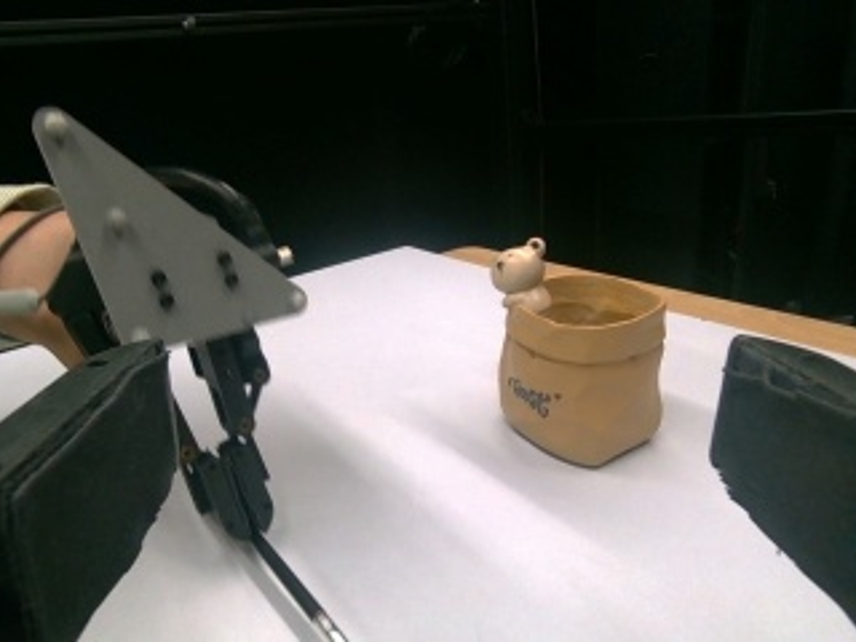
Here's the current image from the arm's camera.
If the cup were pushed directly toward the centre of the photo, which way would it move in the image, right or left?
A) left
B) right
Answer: A
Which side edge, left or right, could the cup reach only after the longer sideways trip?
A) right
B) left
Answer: B
